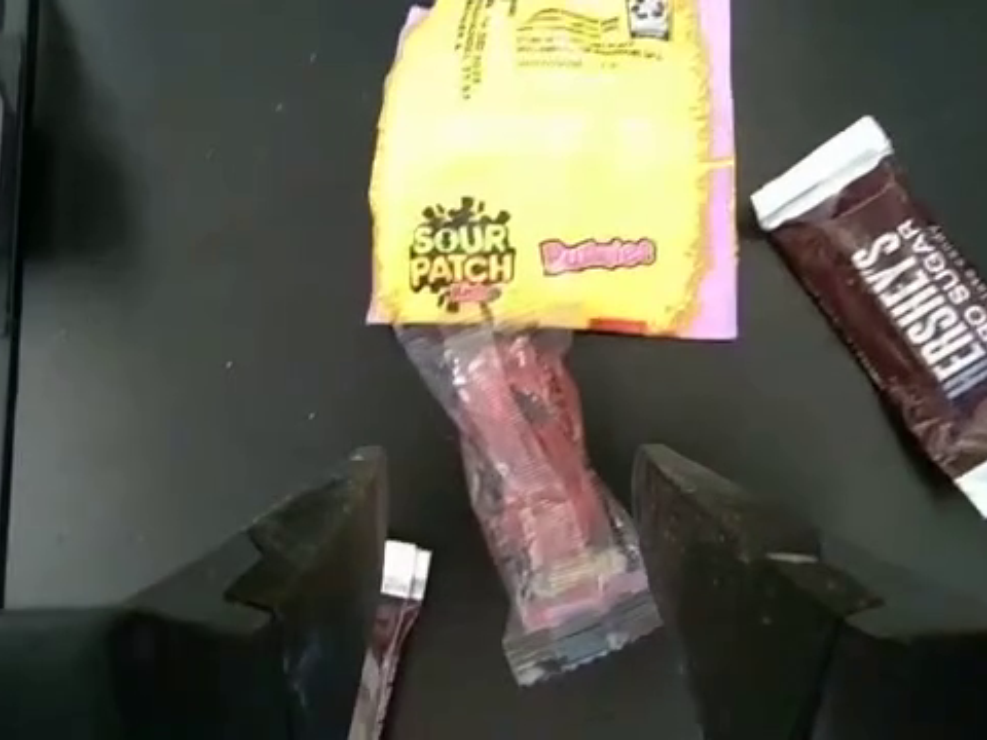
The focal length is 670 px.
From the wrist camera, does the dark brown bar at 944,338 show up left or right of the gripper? Right
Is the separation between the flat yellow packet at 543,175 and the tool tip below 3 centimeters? No
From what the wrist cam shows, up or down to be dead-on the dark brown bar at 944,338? Up
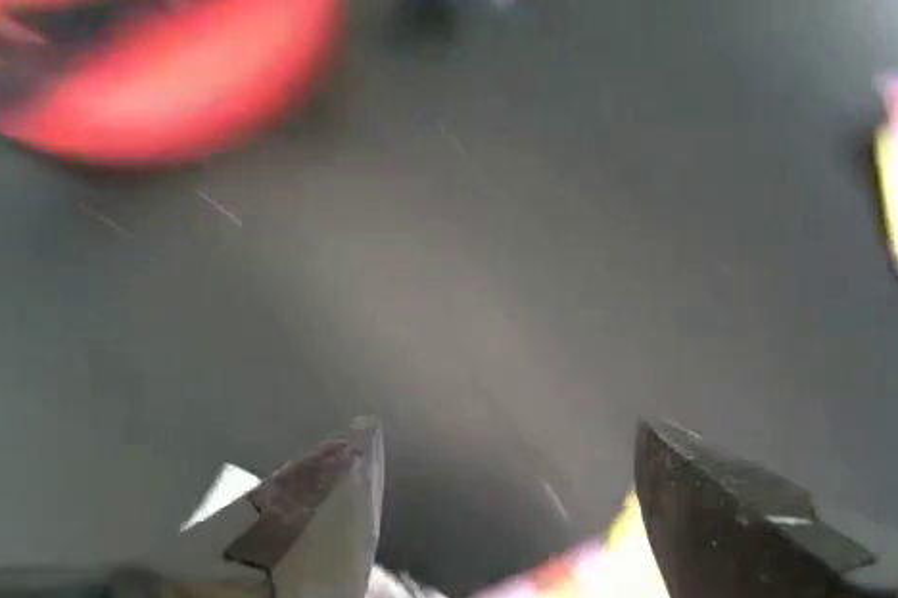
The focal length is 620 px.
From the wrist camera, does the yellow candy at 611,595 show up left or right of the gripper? Right
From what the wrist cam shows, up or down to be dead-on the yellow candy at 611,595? Down
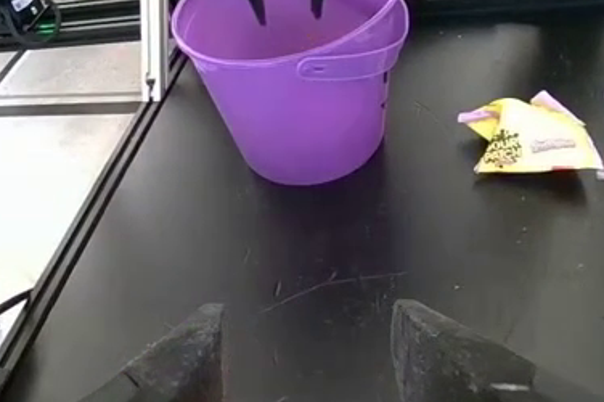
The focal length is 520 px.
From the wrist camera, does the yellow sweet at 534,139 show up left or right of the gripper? Right
